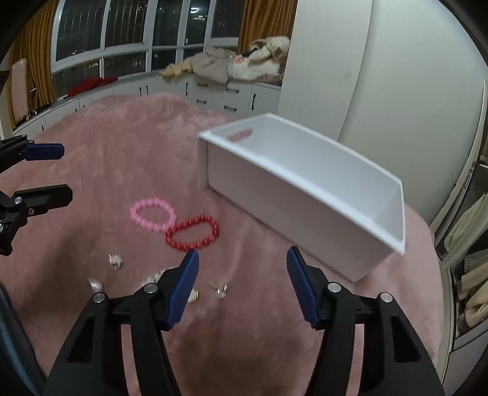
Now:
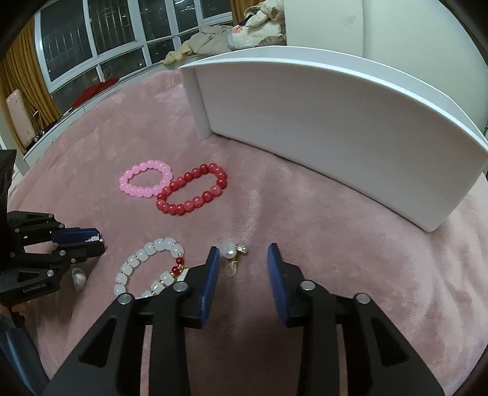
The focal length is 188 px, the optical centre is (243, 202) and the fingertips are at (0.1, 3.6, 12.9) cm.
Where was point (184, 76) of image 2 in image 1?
[198, 142]
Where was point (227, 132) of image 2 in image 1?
[221, 191]
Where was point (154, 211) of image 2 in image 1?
[163, 245]
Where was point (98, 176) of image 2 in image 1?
[107, 199]
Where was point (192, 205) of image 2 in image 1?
[194, 246]
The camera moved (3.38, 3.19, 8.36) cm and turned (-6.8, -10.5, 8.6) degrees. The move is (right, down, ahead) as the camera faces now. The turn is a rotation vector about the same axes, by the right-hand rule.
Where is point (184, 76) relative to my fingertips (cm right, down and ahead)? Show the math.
In image 1: (198, 142)
Lens distortion: too large to triangulate
Depth by eye: about 16.2 cm
Right of the camera: about -6.5 cm
Down from the camera: about -13.7 cm
From the fingertips = (right, down, depth) - fingertips = (-6.5, -13.7, 16.2) - (0.1, 3.6, 12.9) = (-6.6, -17.3, 3.3) cm
Between the fingers? no
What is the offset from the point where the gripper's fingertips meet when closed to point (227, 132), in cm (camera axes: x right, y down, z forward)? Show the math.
In image 1: (221, 191)
Lens distortion: too large to triangulate
Depth by eye: about 21.0 cm
Right of the camera: about -1.9 cm
Down from the camera: about -8.2 cm
From the fingertips = (right, down, depth) - fingertips = (-1.9, -8.2, 21.0) - (0.1, 3.6, 12.9) = (-2.0, -11.8, 8.1) cm
Between the fingers? no
